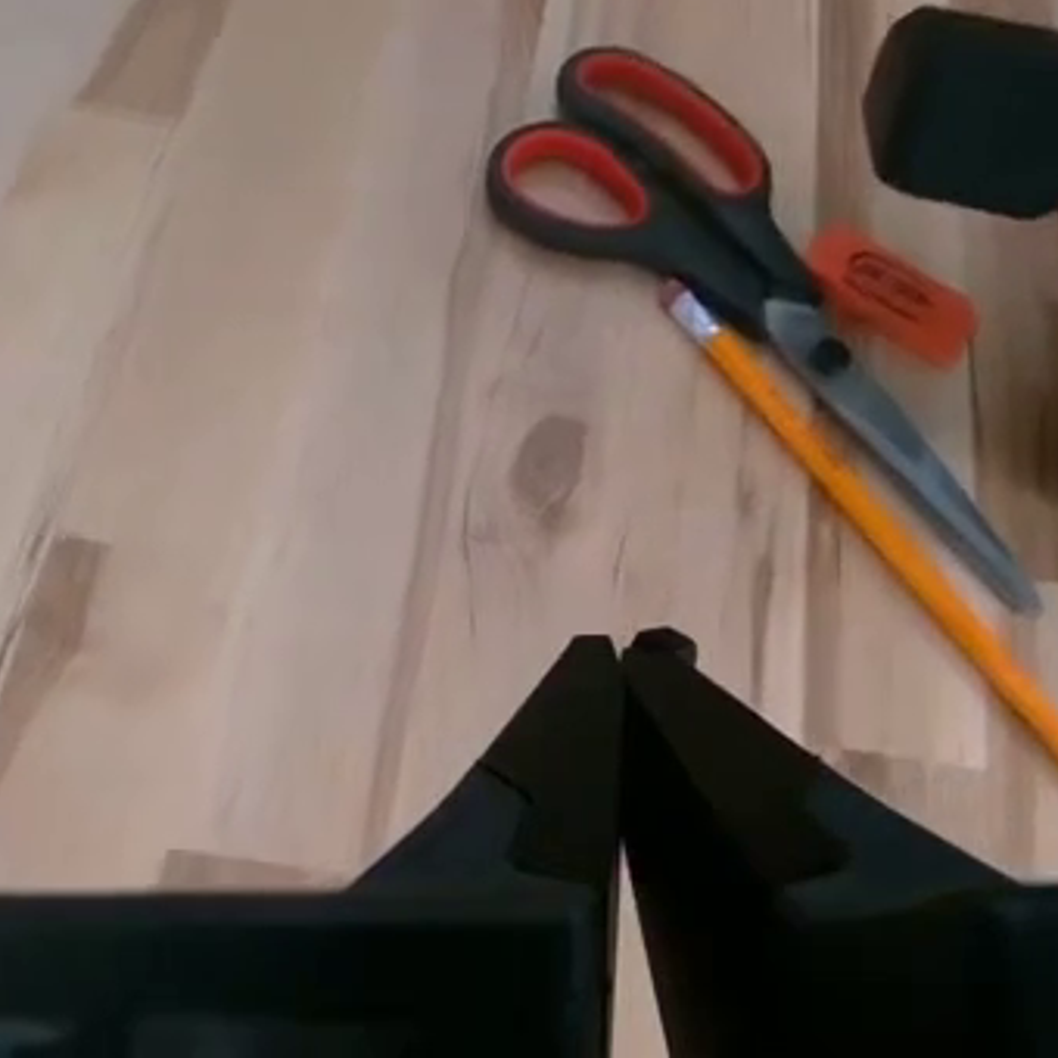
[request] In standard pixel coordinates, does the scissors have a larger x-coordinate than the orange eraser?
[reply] no
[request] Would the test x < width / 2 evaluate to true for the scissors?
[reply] no
